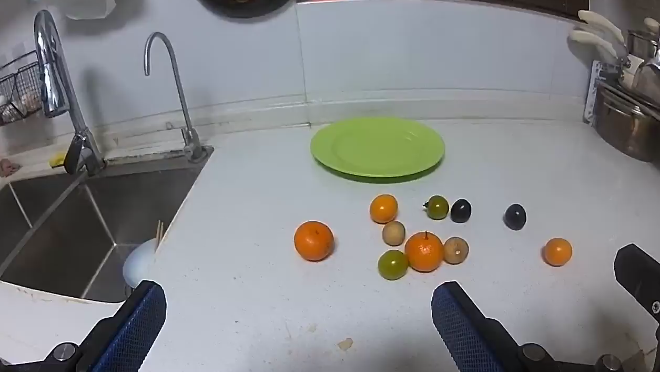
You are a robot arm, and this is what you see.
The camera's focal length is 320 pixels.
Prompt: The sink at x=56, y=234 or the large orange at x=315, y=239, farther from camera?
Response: sink

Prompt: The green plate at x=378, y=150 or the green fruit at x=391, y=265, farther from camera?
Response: green plate

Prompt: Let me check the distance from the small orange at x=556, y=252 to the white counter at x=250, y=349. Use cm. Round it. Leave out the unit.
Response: 32

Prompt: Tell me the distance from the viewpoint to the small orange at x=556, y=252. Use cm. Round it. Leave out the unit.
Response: 26

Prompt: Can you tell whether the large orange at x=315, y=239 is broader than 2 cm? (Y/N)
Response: Y

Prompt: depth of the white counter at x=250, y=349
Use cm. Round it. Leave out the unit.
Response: 25

